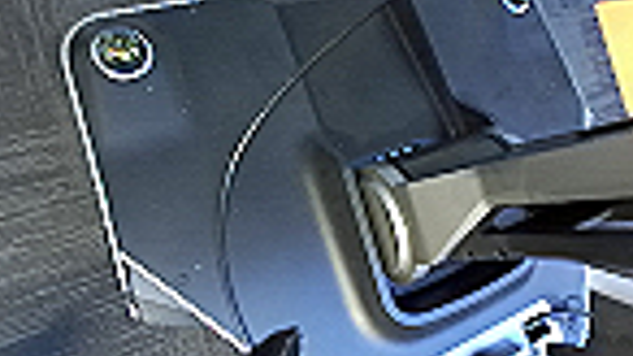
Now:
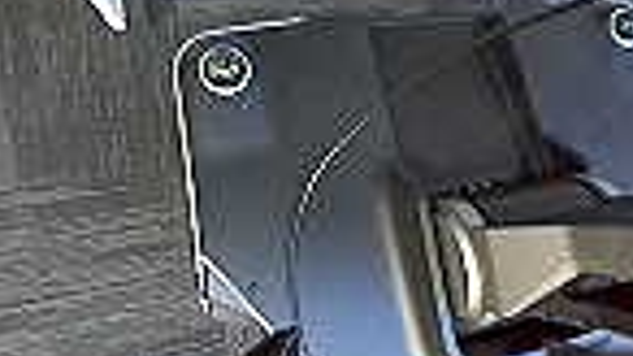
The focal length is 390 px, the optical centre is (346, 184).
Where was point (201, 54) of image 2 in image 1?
[93, 37]
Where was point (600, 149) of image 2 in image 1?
[503, 107]
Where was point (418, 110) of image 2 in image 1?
[334, 84]
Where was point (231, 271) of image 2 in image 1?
[155, 266]
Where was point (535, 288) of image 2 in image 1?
[455, 231]
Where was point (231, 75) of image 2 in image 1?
[131, 58]
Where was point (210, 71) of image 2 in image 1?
[105, 55]
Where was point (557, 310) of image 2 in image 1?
[478, 249]
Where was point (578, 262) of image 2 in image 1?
[489, 197]
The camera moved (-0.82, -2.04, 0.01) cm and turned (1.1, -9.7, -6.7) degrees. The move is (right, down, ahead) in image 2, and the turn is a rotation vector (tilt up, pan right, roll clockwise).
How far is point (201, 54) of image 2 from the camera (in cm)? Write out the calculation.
In image 1: (93, 37)
Lens distortion: small
With the camera's turn undone = (93, 37) rotated by (-1.1, 9.7, 6.7) degrees = (196, 35)
Shift in y = 35 − 54 = -19 px
Pixels from centre = 35 − 184 = -149 px
Depth = (focal length × move down − pixels from centre × move ahead) / shift = (390 × (-2.04) − (-149) × 0.01) / (-19) = (-795.6 − (-1.49)) / (-19) = -794.11 / (-19) = 41.8 cm
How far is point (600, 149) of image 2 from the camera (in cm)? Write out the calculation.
In image 1: (503, 107)
Lens distortion: small
With the camera's turn undone = (503, 107) rotated by (-1.1, 9.7, 6.7) degrees = (594, 133)
Shift in y = 133 − 149 = -16 px
Pixels from centre = 133 − 184 = -51 px
Depth = (focal length × move down − pixels from centre × move ahead) / shift = (390 × (-2.04) − (-51) × 0.01) / (-16) = (-795.6 − (-0.51)) / (-16) = -795.09 / (-16) = 49.7 cm
